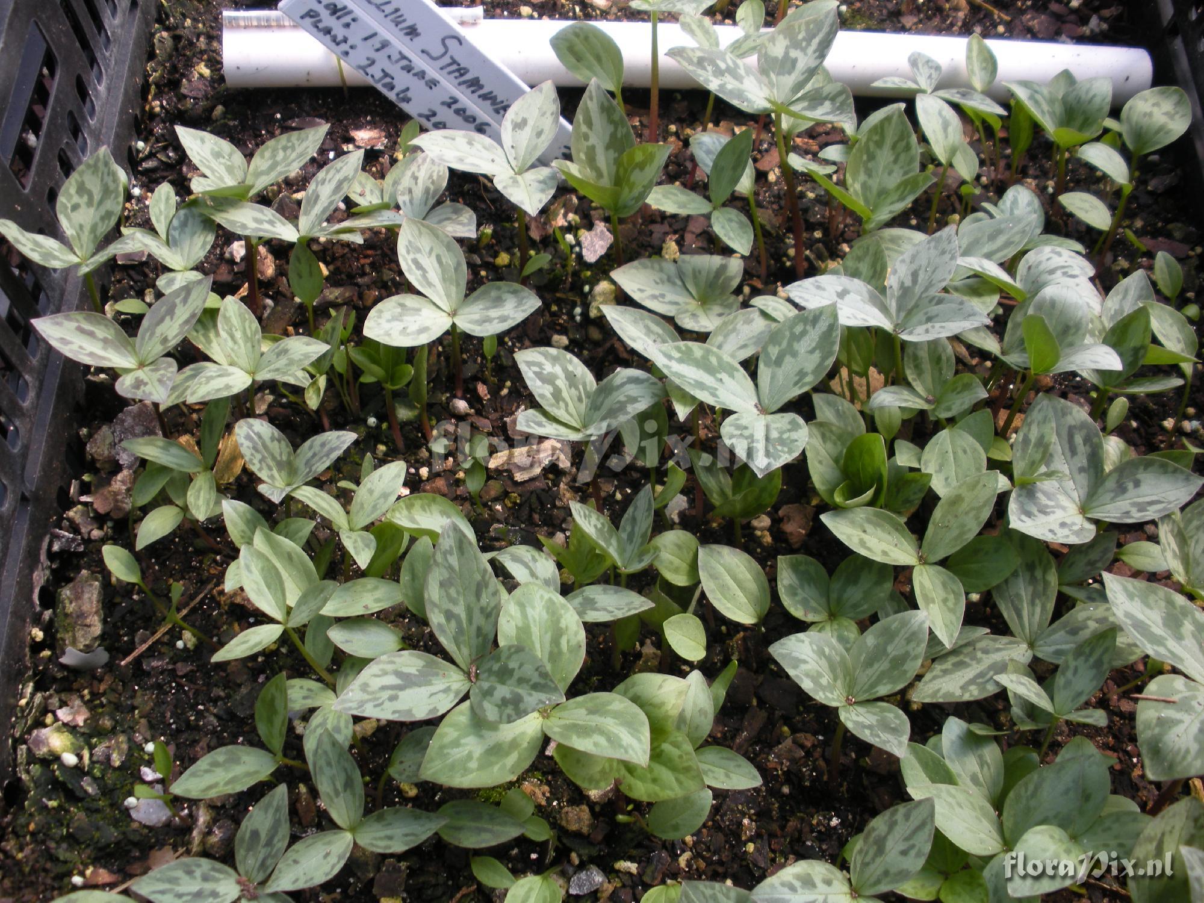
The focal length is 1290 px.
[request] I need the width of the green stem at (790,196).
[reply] 0.4 cm
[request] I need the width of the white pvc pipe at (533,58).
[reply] 2.1 cm
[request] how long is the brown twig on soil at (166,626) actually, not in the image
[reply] 3.6 cm
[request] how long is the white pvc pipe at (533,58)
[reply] 33.5 cm
